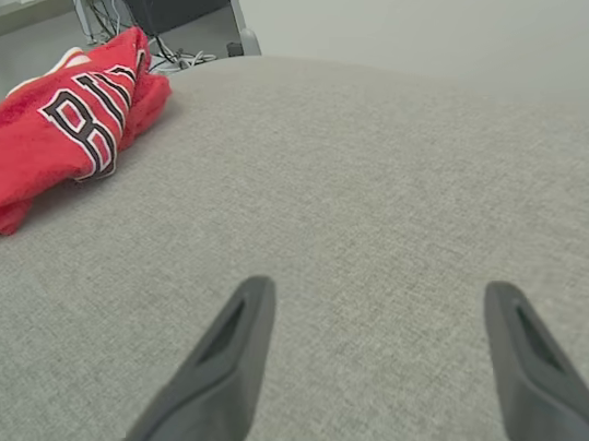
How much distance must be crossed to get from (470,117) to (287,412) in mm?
228

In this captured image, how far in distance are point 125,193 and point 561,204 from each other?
0.234 m

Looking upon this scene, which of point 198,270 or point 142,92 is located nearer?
point 198,270

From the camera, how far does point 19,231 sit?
316mm

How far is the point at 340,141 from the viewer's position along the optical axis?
1.052ft

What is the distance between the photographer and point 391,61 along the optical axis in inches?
32.05

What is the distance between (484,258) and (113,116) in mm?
248

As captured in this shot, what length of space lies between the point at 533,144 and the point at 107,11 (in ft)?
6.925

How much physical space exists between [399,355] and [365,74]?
0.314m

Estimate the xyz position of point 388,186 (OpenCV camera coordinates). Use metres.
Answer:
(0.047, -0.017, 0.263)

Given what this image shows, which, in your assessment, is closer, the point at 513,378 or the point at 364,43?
the point at 513,378

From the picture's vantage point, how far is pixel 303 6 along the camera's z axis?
2.984 feet

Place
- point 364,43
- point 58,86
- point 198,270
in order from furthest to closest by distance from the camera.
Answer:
point 364,43 > point 58,86 > point 198,270

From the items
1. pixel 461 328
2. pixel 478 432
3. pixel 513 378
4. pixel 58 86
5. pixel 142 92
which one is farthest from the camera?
pixel 142 92

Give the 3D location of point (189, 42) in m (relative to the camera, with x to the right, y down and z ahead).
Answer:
(-0.362, -0.634, 2.044)

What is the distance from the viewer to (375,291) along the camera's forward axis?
0.656 feet

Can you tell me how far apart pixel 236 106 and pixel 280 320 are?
0.794 ft

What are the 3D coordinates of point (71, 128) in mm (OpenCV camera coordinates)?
(-125, -52, 332)

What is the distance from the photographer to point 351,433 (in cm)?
15.3

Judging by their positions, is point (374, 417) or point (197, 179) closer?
point (374, 417)

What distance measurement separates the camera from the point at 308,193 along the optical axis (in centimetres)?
27.2

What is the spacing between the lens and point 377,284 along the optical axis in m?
0.204

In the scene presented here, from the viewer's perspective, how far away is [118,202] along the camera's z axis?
31.5 centimetres
